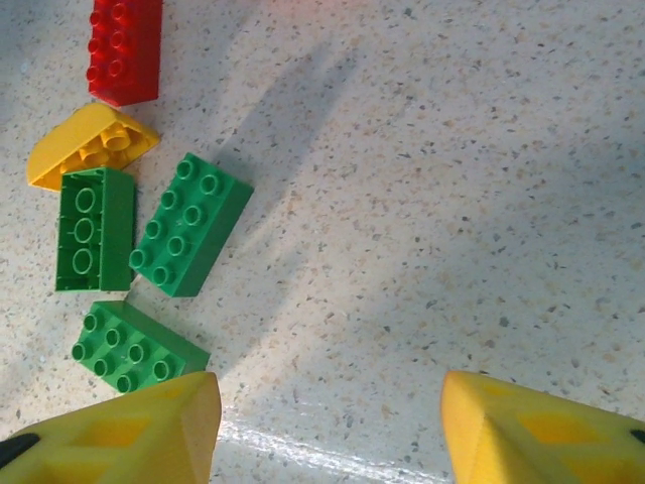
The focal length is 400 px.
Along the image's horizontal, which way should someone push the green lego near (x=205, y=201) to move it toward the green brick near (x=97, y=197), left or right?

left

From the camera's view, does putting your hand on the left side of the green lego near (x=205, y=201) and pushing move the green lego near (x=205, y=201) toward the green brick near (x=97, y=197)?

no

